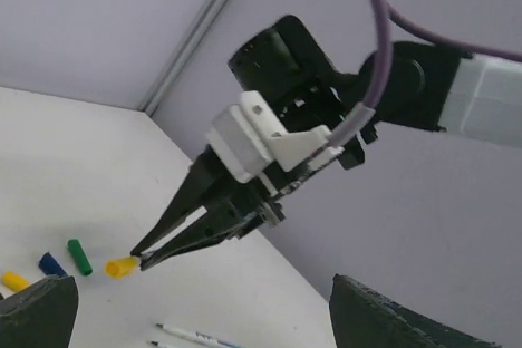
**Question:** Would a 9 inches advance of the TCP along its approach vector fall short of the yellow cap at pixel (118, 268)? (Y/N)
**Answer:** N

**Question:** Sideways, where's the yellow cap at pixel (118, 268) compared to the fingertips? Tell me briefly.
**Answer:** Close to 2.4 inches to the left.

